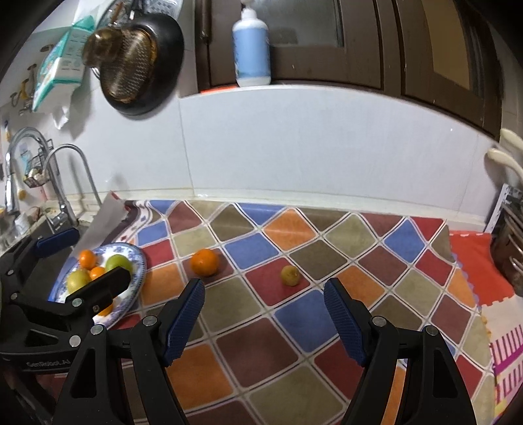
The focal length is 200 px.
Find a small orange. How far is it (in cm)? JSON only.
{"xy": [204, 260], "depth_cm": 26.5}
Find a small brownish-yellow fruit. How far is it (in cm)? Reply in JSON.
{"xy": [289, 275], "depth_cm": 25.2}
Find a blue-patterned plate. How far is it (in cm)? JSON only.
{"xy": [133, 253], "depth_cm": 30.6}
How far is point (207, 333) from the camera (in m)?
0.204
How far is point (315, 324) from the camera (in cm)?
21.1
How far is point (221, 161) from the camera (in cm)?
35.0
